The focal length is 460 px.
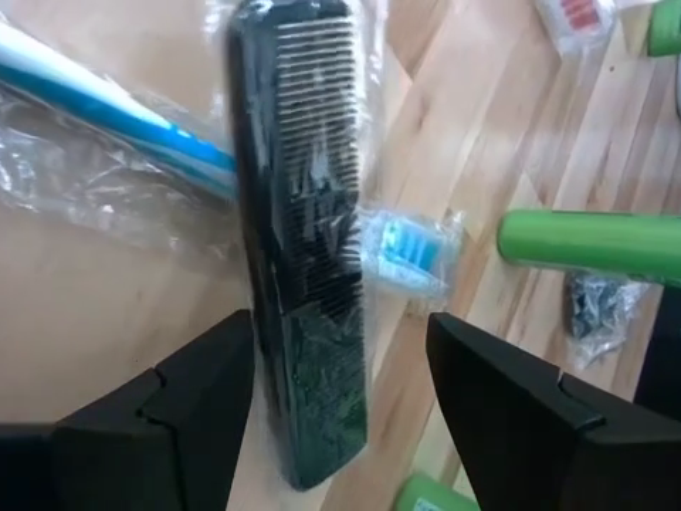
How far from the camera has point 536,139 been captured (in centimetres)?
22.3

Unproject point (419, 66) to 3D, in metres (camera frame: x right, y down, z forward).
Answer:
(0.025, -0.060, 0.149)

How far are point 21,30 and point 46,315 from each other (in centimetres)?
4.8

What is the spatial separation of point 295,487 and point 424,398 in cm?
7.5

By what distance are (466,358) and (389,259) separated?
1.76 inches

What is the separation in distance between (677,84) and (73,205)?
49.3 centimetres

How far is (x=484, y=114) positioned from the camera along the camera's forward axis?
184 millimetres

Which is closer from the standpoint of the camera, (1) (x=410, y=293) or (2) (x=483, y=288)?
(1) (x=410, y=293)

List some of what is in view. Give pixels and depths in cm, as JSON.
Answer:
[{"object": "wrapped blue-and-white toothbrush", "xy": [61, 101], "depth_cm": 6.9}, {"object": "dark comb", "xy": [302, 257], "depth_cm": 9.3}]

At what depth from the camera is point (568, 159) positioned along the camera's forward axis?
25.6 cm

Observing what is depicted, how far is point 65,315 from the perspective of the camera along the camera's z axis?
0.08 meters

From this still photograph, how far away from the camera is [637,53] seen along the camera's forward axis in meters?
0.32

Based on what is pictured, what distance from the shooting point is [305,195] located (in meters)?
0.09

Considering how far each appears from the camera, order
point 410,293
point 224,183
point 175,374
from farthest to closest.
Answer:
point 410,293
point 224,183
point 175,374

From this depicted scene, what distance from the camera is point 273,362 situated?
0.322 feet

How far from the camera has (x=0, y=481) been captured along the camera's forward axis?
33 mm

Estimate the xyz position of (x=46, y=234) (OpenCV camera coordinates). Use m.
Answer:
(-0.051, -0.004, 0.076)

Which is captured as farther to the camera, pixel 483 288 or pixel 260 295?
pixel 483 288
